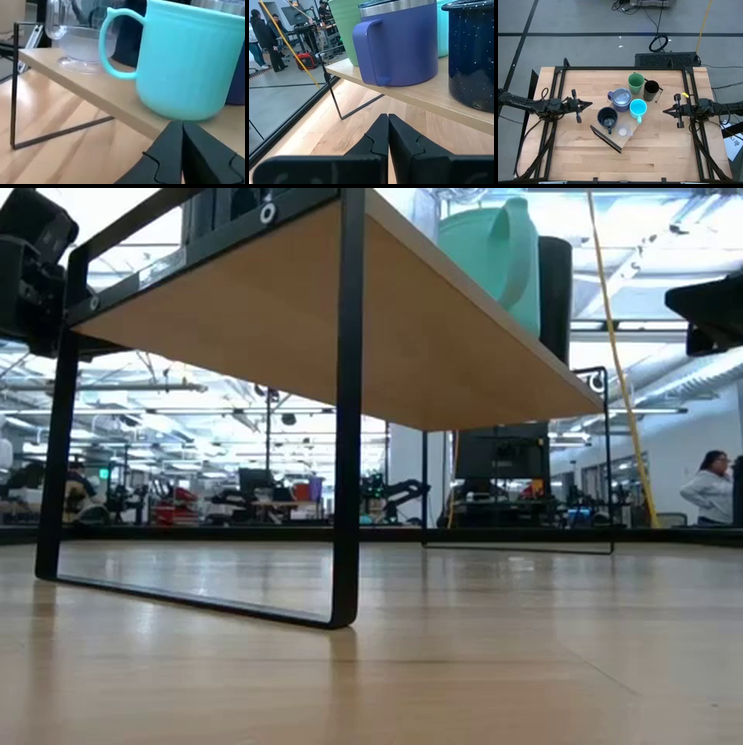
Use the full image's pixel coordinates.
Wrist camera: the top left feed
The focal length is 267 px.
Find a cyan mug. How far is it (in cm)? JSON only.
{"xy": [190, 59], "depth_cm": 19.5}
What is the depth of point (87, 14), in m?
0.27
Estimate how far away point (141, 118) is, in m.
0.21
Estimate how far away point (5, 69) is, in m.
3.13
